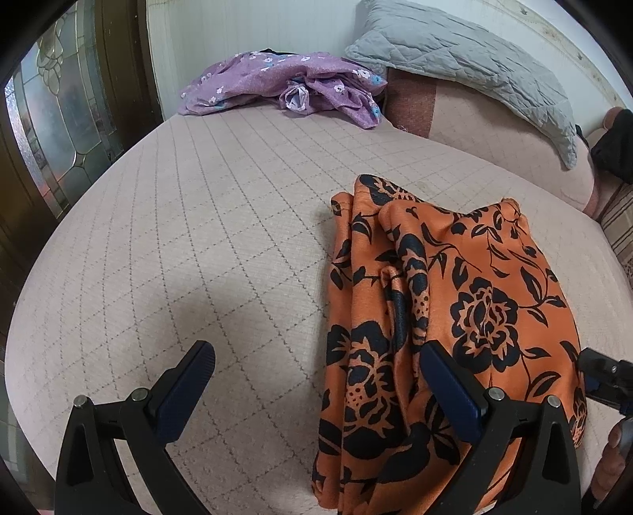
the quilted bed near (x=198, y=222) z distance from camera	23.5cm
closest to lens, the crumpled purple flowered garment near (x=285, y=79) or point (x=147, y=298)	point (x=147, y=298)
depth diff point (x=383, y=239) - point (x=438, y=288)	4.1cm
range to point (x=213, y=86)	40.5cm
measured distance the quilted bed near (x=198, y=222) to point (x=398, y=192)	20.3cm
viewer distance to point (x=251, y=212)	24.6cm
more distant: point (x=459, y=263) or point (x=398, y=192)	point (x=398, y=192)
